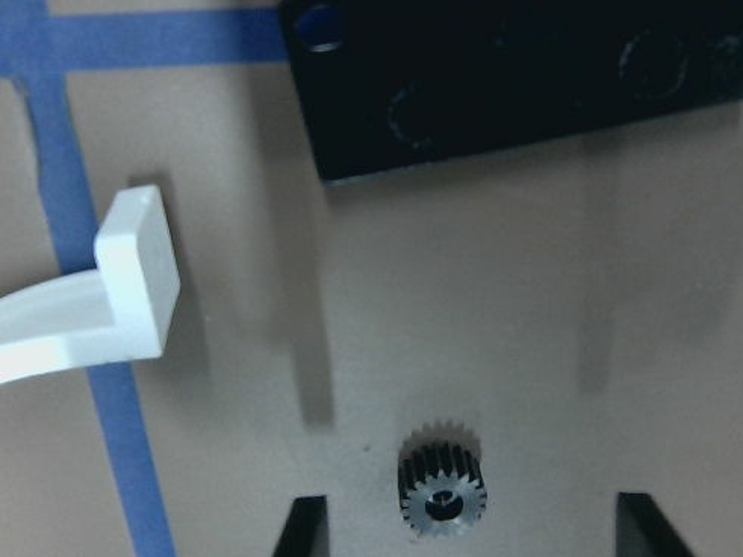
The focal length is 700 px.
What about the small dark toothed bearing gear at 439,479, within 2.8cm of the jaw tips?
Yes.

